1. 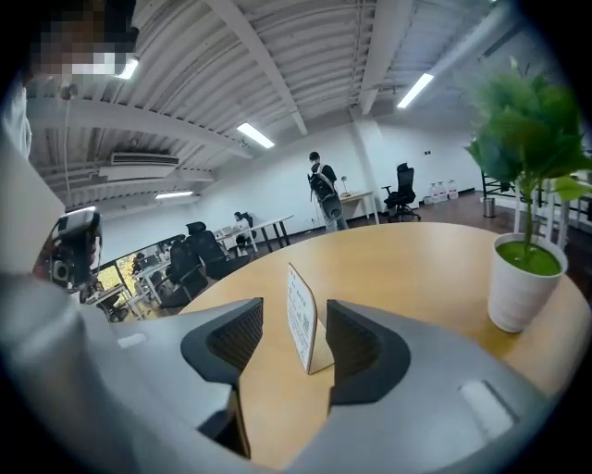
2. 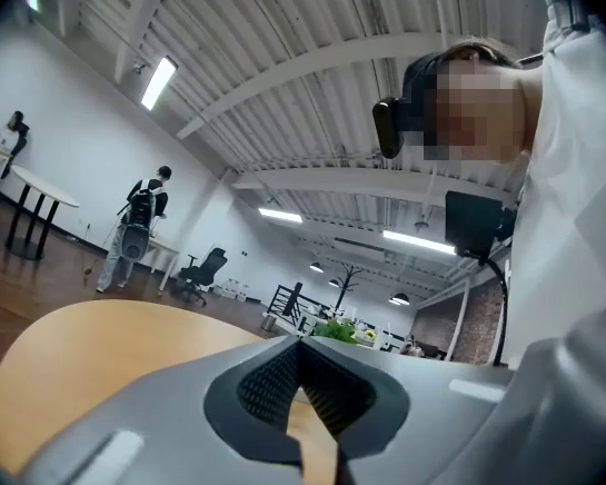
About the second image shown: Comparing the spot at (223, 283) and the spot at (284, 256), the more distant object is the spot at (284, 256).
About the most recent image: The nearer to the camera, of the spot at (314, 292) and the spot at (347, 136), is the spot at (347, 136).
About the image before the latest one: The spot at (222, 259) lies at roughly 1.78 metres from the camera.
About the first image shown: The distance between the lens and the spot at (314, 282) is 0.38 metres.
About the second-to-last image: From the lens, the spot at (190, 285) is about 1.32 metres away.
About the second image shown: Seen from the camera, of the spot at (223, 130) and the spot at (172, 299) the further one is the spot at (223, 130).
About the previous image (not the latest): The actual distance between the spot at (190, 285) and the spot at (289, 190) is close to 3.57 metres.
